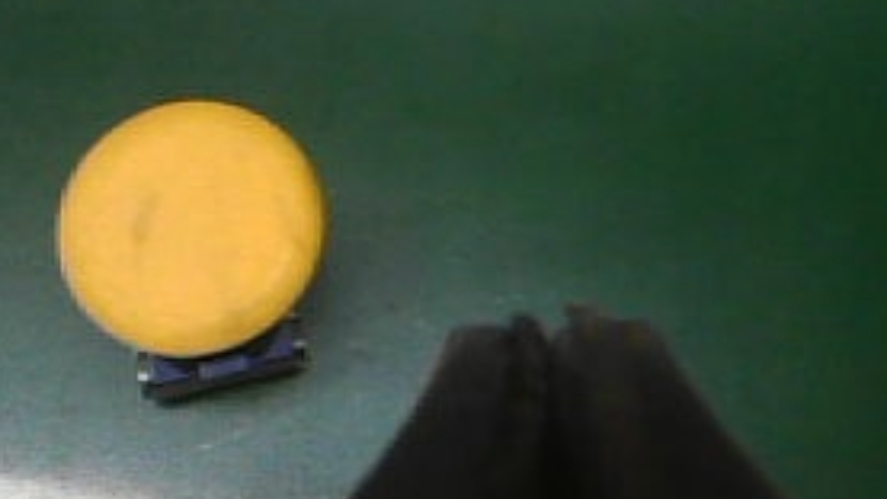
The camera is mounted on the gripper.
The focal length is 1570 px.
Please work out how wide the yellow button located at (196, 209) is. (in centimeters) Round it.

4

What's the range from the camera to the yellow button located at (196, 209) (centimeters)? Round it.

26

